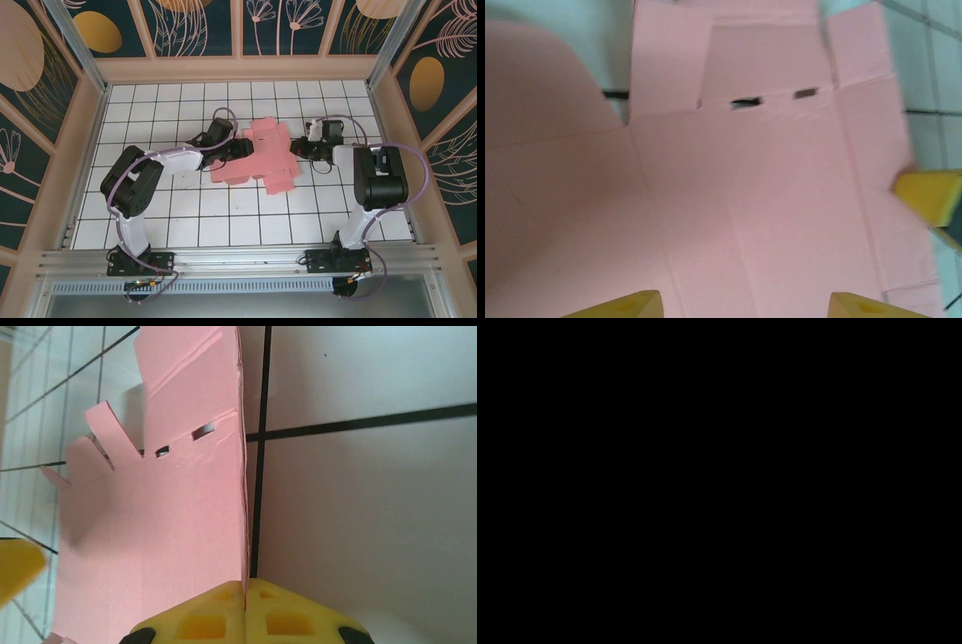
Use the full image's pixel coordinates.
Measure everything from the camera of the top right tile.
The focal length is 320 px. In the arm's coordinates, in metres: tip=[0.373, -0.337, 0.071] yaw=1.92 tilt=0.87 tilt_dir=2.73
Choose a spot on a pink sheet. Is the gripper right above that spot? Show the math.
Pink sheet: at (750, 197)
Going straight down, the gripper lands at: (658, 281)
Error right in the picture ≈ 0.052 m
Error up in the picture ≈ 0.040 m
Picture right, in the arm's axes = (cos(yaw), sin(yaw)) = (cos(1.92), sin(1.92)) = (-0.342, 0.940)
Picture up, in the arm's axes = (-sin(yaw), cos(yaw)) = (-0.940, -0.342)
Move = error right · picture right + error up · picture up = 0.052 · (-0.342, 0.940) + 0.040 · (-0.940, -0.342) = (-0.055, 0.035) m
Target = tip + move = (0.373, -0.337) + (-0.055, 0.035) = (0.318, -0.302) m
Length of the move = √((-0.055)² + 0.035²) = 0.065 m
Lined up (within 0.02 m)? 0.065 ≥ 0.02, so no
